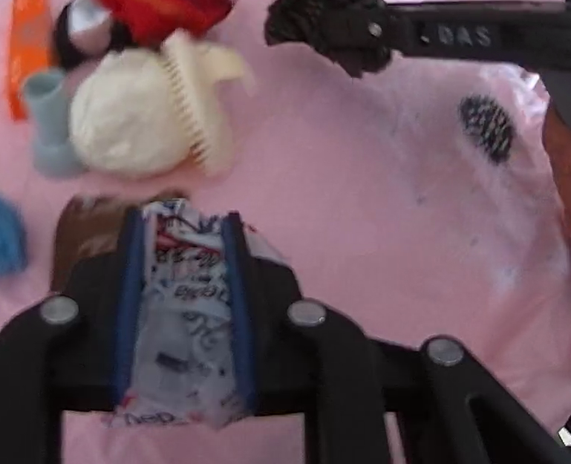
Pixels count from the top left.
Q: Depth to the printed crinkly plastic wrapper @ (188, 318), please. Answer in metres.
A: It's roughly 0.10 metres from the lens.
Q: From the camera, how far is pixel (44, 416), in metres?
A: Approximately 0.06 metres.
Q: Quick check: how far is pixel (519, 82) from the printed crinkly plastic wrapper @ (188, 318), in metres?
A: They're about 0.35 metres apart.
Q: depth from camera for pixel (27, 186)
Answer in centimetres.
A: Close to 19 centimetres.
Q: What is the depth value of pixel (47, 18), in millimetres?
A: Maybe 212 millimetres.
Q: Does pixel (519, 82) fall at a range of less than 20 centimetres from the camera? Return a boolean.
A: False
